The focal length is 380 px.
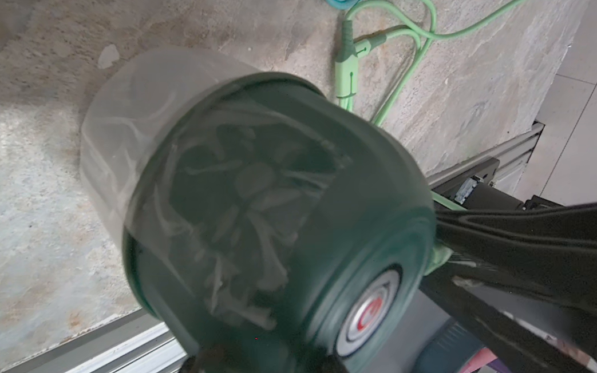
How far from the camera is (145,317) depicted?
20.7 centimetres

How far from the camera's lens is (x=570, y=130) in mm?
687

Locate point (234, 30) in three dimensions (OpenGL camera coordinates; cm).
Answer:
(-2.9, 6.5, -16.3)

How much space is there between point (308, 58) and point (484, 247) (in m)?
0.123

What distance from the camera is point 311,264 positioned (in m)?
0.081

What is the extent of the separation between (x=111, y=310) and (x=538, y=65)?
1.895 feet

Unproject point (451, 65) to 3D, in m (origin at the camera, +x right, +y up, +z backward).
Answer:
(0.131, 0.100, -0.341)

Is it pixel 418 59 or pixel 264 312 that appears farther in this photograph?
pixel 418 59

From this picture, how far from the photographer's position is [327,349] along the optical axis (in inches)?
3.48

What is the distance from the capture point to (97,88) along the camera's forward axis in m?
0.132

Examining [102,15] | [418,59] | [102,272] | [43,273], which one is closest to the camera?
[102,15]

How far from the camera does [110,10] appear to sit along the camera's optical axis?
0.122 meters

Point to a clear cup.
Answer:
[115, 123]

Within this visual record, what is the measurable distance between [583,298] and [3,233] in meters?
0.187

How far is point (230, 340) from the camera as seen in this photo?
3.35 inches

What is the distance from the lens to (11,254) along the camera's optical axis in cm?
13.8

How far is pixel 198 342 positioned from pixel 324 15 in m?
0.166

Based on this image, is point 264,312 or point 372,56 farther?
point 372,56
